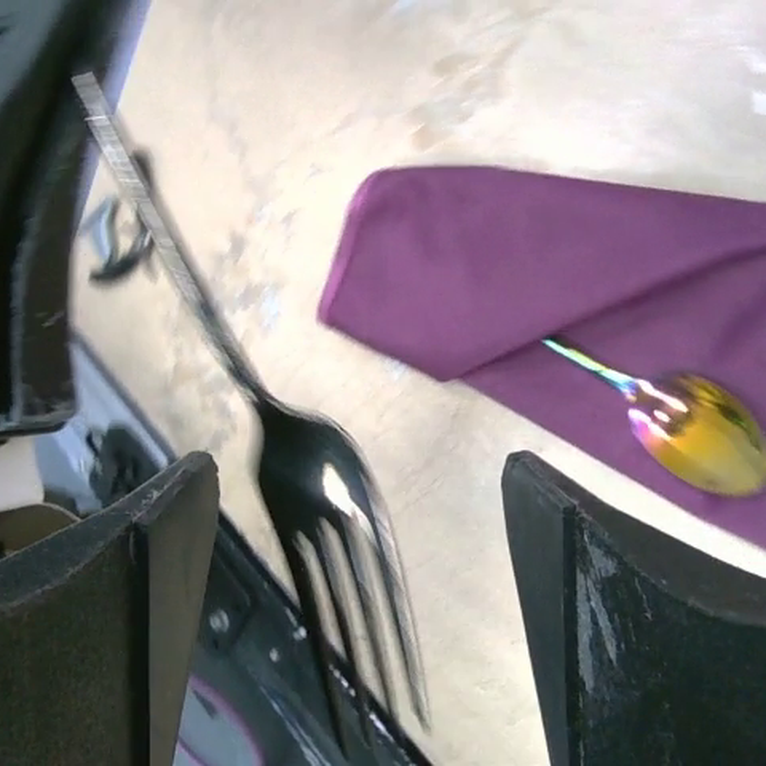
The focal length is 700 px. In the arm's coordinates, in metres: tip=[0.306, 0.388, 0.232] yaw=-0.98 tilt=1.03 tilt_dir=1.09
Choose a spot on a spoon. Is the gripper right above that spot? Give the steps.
Spoon: at (694, 426)
Where the gripper would land: (647, 414)
Offset right in the picture ≈ 0.022 m
Offset up in the picture ≈ -0.004 m
Picture right, in the arm's axes = (cos(yaw), sin(yaw)) = (cos(-0.98), sin(-0.98)) = (0.557, -0.830)
Picture up, in the arm's axes = (-sin(yaw), cos(yaw)) = (0.830, 0.557)
Move = offset right × picture right + offset up × picture up = 0.022 × (0.557, -0.830) + (-0.004) × (0.830, 0.557) = (0.009, -0.020) m
New position = tip + move = (0.306, 0.388) + (0.009, -0.020) = (0.315, 0.368) m
Length of the move = √(0.009² + (-0.020)²) = 0.022 m
Lined up (within 0.02 m)? 0.022 ≥ 0.02, so no
